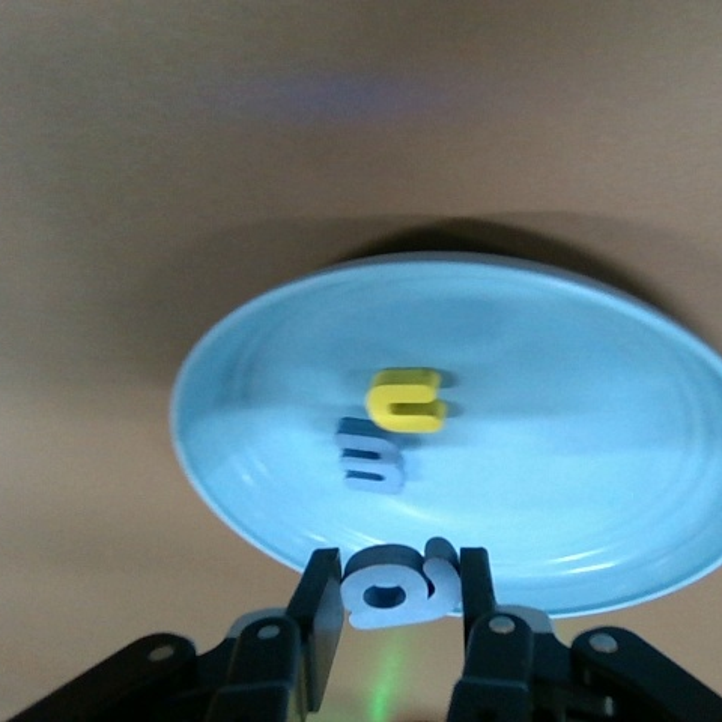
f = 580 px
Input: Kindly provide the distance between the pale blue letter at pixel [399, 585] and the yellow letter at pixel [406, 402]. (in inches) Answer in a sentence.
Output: A straight line from the pale blue letter at pixel [399, 585] to the yellow letter at pixel [406, 402] would be 2.4 in long.
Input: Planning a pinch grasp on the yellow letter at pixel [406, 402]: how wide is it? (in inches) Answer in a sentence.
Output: The yellow letter at pixel [406, 402] measures 1.0 in across.
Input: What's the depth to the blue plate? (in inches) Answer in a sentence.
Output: The distance between the camera and the blue plate comes out to 7.7 in.
